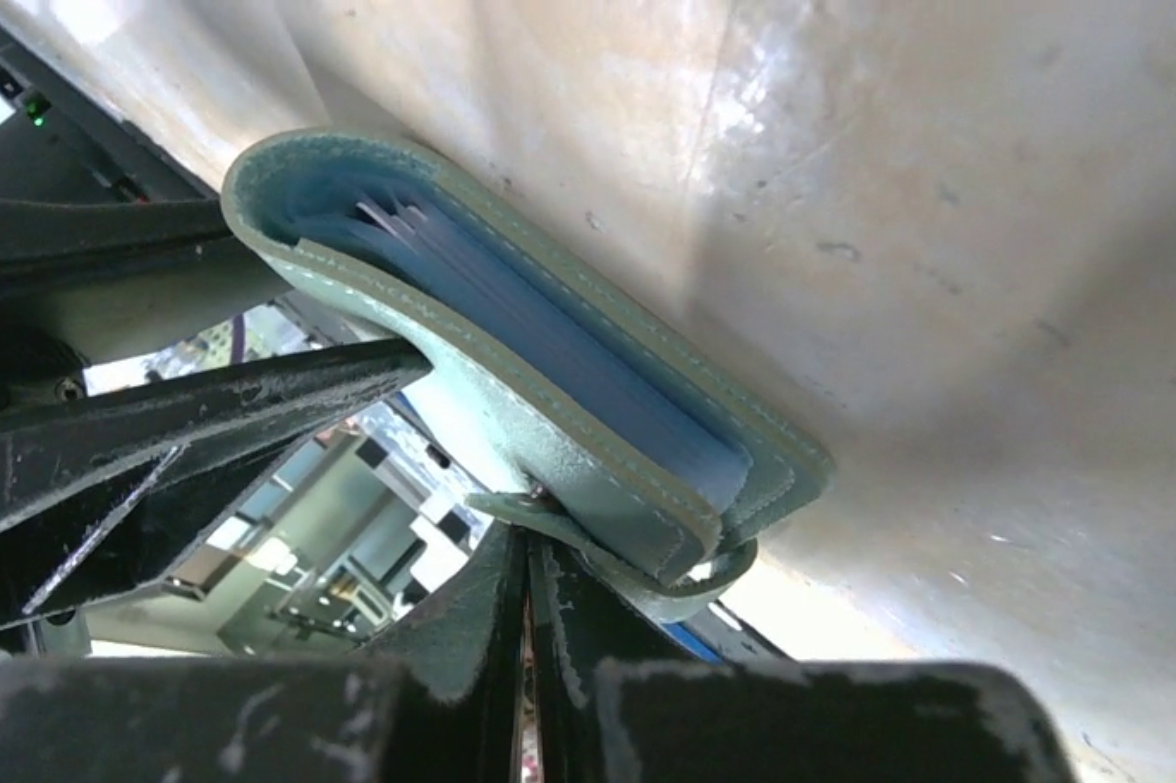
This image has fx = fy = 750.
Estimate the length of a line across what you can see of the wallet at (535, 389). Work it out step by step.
Actual size ~ 8.9 cm
Edges: (237, 159), (752, 557)
Apparent size = sqrt((752 - 237)**2 + (557 - 159)**2) = 651 px
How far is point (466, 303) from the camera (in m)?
0.092
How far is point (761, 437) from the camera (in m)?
0.079
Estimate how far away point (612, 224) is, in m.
0.068
